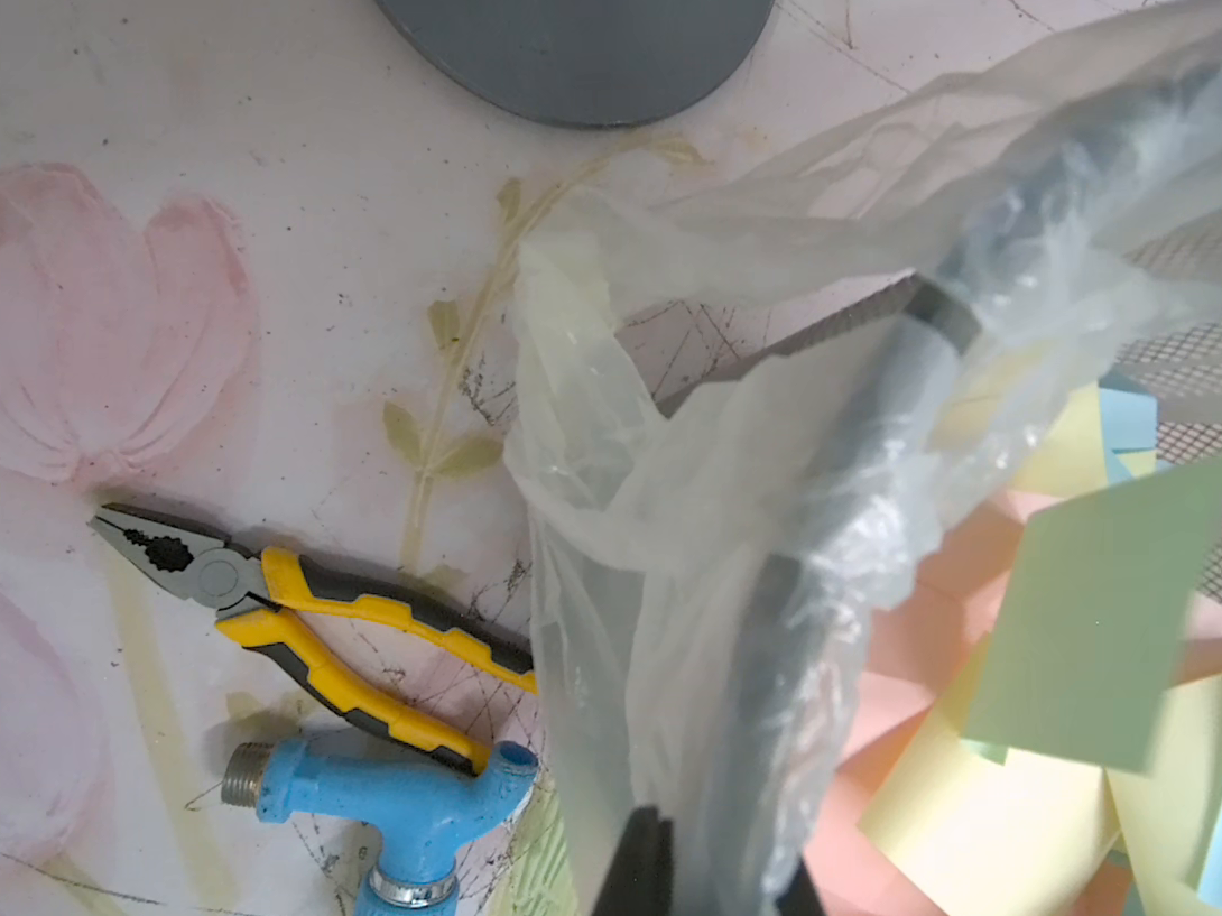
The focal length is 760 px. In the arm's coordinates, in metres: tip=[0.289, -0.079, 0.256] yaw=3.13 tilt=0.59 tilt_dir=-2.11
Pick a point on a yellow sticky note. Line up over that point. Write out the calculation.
Yellow sticky note: pixel (999, 838)
Where the gripper would land: (532, 581)
Gap right in the image ≈ 0.110 m
Gap up in the image ≈ -0.050 m
Image right, in the arm's axes = (cos(yaw), sin(yaw)) = (cos(3.13), sin(3.13)) = (-1.000, 0.012)
Image up, in the arm's axes = (-sin(yaw), cos(yaw)) = (-0.012, -1.000)
Move = gap right × image right + gap up × image up = 0.110 × (-1.000, 0.012) + (-0.050) × (-0.012, -1.000) = (-0.109, 0.051) m
New position = tip + move = (0.289, -0.079) + (-0.109, 0.051) = (0.180, -0.028) m
Length of the move = √((-0.109)² + 0.051²) = 0.120 m
Lined up before moving (within 0.02 m)? 0.120 ≥ 0.02, so no
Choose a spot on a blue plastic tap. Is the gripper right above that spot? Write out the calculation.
Blue plastic tap: pixel (431, 810)
Where the gripper would land: (532, 581)
Gap right in the image ≈ -0.037 m
Gap up in the image ≈ -0.080 m
Image right, in the arm's axes = (cos(yaw), sin(yaw)) = (cos(3.13), sin(3.13)) = (-1.000, 0.012)
Image up, in the arm's axes = (-sin(yaw), cos(yaw)) = (-0.012, -1.000)
Move = gap right × image right + gap up × image up = -0.037 × (-1.000, 0.012) + (-0.080) × (-0.012, -1.000) = (0.038, 0.080) m
New position = tip + move = (0.289, -0.079) + (0.038, 0.080) = (0.327, 0.001) m
Length of the move = √(0.038² + 0.080²) = 0.089 m
Lined up (within 0.02 m)? 0.089 ≥ 0.02, so no
